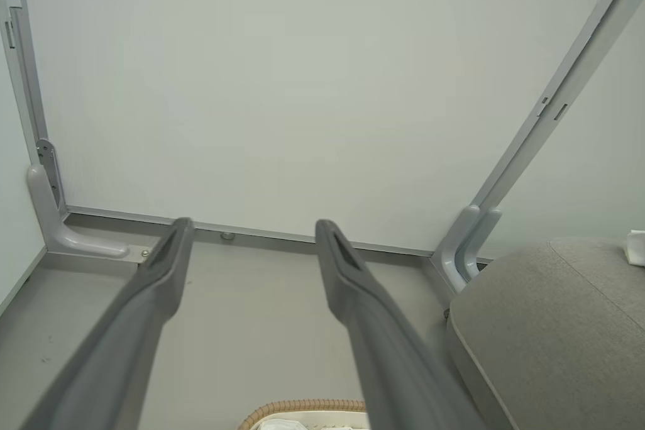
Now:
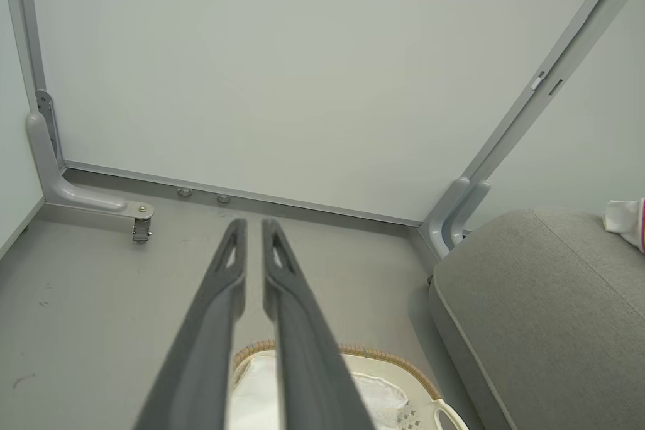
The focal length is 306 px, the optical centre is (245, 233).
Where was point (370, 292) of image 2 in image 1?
hidden
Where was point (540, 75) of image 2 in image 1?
[543, 101]
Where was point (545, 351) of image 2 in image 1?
[576, 400]
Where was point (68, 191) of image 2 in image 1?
[70, 239]
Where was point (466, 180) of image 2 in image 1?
[475, 208]
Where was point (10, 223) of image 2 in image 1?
[10, 277]
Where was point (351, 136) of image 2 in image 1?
[354, 170]
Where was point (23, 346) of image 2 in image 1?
[23, 406]
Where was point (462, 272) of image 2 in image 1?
[480, 310]
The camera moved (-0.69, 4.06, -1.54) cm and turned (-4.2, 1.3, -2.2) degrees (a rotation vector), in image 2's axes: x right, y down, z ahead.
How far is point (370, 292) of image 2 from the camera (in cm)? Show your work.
Match in image 1: hidden, so can't triangulate
Depth ≈ 75.7 cm
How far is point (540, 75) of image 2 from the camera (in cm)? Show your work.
Match in image 1: (543, 101)
Lens distortion: too large to triangulate
Depth ≈ 60.9 cm
